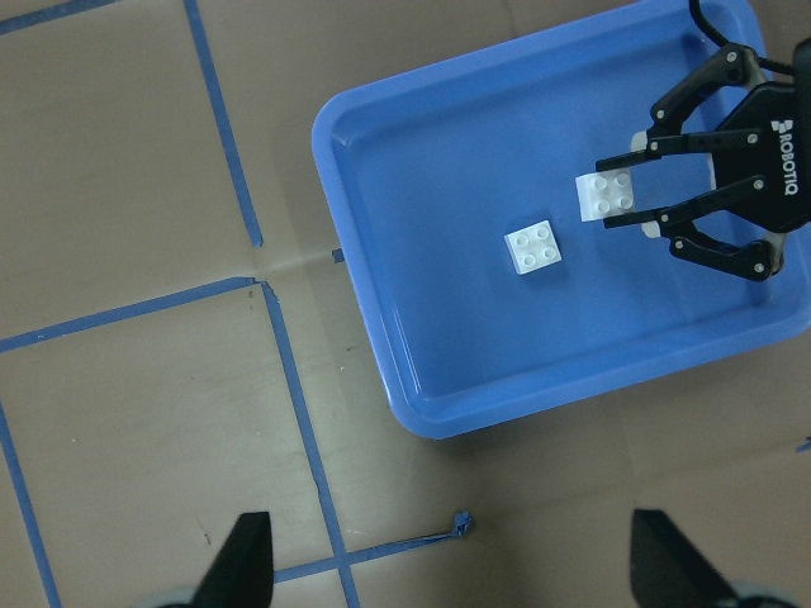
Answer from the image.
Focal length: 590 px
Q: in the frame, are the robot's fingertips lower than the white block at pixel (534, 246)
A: yes
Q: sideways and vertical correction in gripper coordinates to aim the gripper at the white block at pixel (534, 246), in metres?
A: right: 0.079 m, up: 0.070 m
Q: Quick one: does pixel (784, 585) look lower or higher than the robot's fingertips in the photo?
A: lower
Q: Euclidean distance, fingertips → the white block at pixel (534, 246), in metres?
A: 0.310 m
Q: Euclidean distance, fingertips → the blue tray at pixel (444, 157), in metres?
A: 0.345 m
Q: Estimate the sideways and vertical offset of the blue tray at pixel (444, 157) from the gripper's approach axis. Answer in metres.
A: right: 0.013 m, up: 0.139 m
